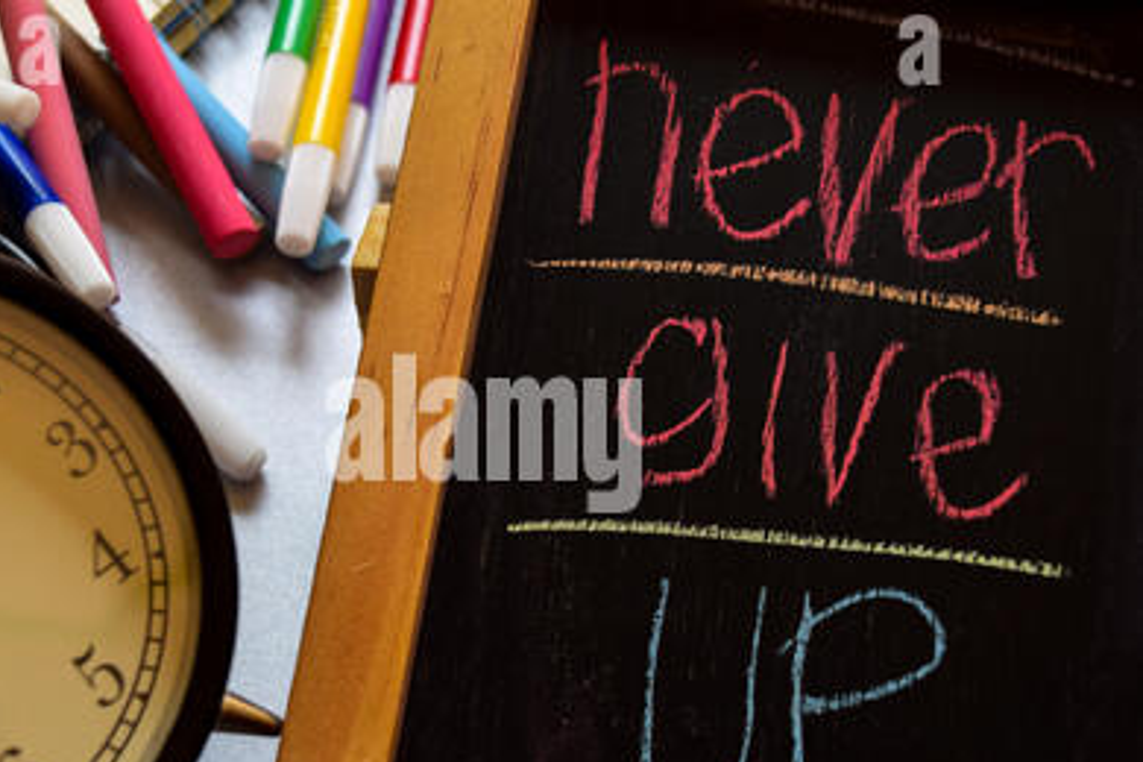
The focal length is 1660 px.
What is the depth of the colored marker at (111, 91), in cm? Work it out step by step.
Edges: (71, 0), (168, 192)
Physical size across the line of sight ≈ 3.9 cm
Size in pixels = √((168 - 71)² + (192 - 0)²) = 215 px
Distance = focal length · physical size / size in pixels = 1660 · 3.9 / 215 = 30.1 cm
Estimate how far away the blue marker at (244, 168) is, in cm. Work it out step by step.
Edges: (161, 42), (350, 244)
Physical size across the line of sight ≈ 5.0 cm
Size in pixels = √((350 - 161)² + (244 - 42)²) = 277 px
Distance = focal length · physical size / size in pixels = 1660 · 5.0 / 277 = 30.0 cm
